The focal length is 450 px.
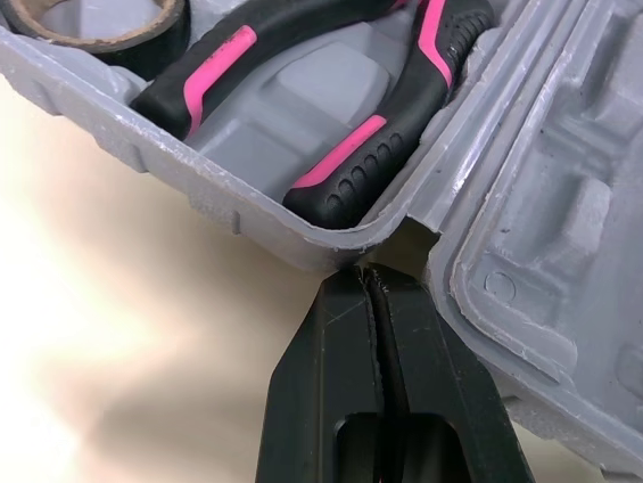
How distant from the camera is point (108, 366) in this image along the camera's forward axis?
9.2 cm

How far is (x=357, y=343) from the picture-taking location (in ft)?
0.21

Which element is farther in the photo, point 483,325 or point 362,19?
point 362,19

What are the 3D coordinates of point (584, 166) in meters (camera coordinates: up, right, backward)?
(0.022, 0.077, -0.130)

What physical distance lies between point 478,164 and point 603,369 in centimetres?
5.9

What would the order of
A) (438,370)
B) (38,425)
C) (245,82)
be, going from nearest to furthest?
(438,370) < (38,425) < (245,82)

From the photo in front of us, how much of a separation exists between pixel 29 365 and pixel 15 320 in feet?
0.03

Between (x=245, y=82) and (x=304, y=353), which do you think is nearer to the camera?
(x=304, y=353)

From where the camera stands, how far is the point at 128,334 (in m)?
0.10

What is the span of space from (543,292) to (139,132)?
0.321ft

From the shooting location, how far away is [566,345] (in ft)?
0.28

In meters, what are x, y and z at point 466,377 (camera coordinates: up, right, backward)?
(-0.018, 0.020, -0.060)

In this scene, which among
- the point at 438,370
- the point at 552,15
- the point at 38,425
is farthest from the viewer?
the point at 552,15

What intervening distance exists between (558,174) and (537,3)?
5.0 cm

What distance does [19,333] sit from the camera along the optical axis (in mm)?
91

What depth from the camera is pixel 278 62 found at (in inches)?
4.40

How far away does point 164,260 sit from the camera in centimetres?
10.0

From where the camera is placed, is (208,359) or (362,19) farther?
(362,19)

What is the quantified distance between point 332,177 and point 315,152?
1.7 centimetres

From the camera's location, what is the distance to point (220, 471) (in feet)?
0.28

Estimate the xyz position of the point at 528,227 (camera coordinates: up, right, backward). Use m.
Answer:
(0.004, 0.053, -0.114)

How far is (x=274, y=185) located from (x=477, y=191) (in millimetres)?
44

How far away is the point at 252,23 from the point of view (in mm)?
102
